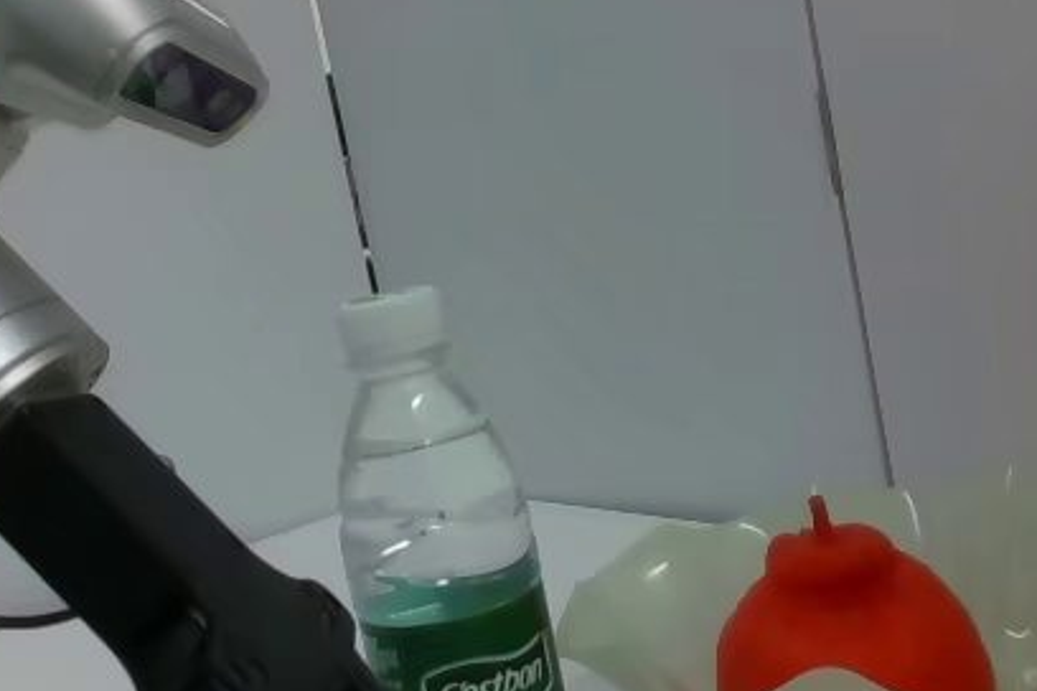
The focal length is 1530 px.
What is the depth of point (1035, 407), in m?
0.639
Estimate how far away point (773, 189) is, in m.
0.726
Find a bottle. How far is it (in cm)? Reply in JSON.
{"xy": [451, 577], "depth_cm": 45.1}
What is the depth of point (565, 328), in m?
0.880
